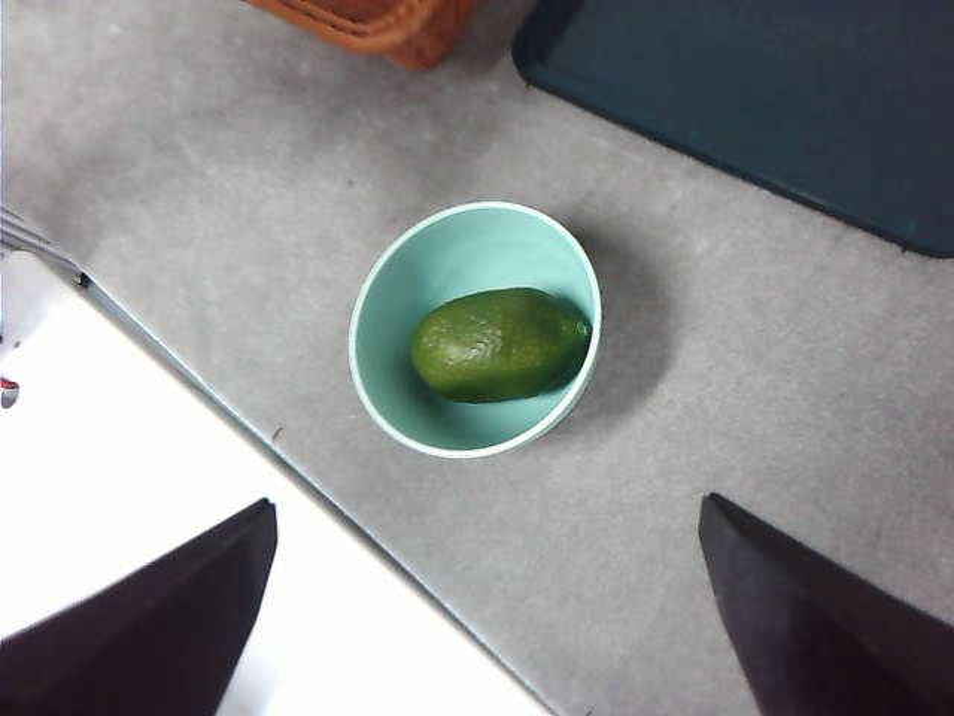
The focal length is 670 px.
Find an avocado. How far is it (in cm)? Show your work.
Position in the image: (497, 345)
Endpoints: (410, 356), (591, 334)
Size in the image = sqrt((591 - 410)^2 + (356 - 334)^2) = 182 px
Physical size ≈ 8.4 cm
Distance from the camera = focal length * physical size / size in the image = 670 * 8.4 / 182 = 30.9 cm
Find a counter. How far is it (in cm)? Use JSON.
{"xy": [224, 179], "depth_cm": 45.4}
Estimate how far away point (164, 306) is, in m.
0.44
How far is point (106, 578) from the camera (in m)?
0.40
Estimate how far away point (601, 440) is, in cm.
32.1
